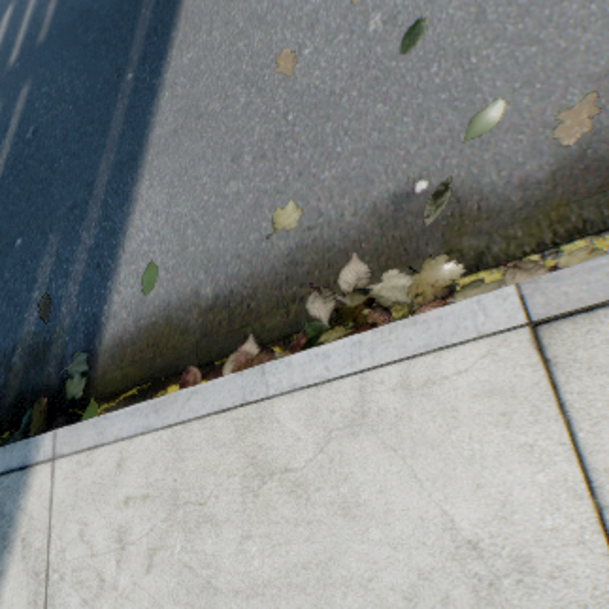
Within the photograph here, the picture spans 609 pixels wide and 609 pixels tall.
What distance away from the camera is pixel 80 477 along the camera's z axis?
225 centimetres

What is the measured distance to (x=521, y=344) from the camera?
1771mm

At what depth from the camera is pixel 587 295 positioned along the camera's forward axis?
5.76 ft

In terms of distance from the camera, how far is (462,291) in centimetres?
211

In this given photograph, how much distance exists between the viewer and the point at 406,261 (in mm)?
2256

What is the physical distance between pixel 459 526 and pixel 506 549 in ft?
0.38

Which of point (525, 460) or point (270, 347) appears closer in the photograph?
point (525, 460)

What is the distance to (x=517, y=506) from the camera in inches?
63.4

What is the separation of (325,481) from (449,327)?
0.58m

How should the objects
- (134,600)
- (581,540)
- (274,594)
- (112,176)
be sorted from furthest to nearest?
1. (112,176)
2. (134,600)
3. (274,594)
4. (581,540)

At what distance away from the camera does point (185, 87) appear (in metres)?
3.26

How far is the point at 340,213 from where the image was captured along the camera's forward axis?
246 centimetres

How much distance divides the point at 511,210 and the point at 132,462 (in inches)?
62.3

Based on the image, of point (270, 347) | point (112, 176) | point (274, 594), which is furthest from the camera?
point (112, 176)

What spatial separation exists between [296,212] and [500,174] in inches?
30.0

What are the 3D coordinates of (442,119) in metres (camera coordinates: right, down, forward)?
(0.48, -0.68, 2.43)

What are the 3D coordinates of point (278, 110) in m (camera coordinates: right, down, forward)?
(-0.15, -0.89, 2.86)

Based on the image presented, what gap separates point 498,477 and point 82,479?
1503 millimetres

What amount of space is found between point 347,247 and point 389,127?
53cm

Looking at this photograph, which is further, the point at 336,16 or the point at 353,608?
the point at 336,16

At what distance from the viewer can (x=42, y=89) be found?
4.03 meters

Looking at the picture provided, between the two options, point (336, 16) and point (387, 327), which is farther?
point (336, 16)

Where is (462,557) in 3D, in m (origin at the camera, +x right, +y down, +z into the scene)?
(0.38, 0.64, 1.61)
